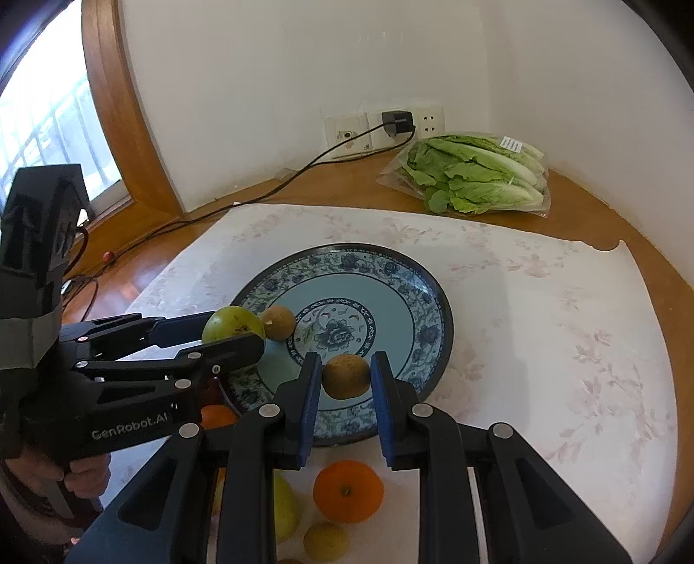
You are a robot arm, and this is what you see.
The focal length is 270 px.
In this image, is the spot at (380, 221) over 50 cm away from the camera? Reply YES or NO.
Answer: NO
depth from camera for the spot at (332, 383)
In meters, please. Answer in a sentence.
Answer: The spot at (332, 383) sits 0.110 m from the camera.
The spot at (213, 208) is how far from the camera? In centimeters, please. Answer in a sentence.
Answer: In this image, the depth of the spot at (213, 208) is roughly 45.5 cm.
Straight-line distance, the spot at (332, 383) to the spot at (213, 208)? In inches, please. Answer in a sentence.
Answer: A straight line from the spot at (332, 383) to the spot at (213, 208) would be 18.5 in long.
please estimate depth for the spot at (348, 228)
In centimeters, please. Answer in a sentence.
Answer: From the lens, the spot at (348, 228) is about 30.6 cm away.
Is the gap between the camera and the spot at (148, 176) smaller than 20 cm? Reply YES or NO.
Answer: NO
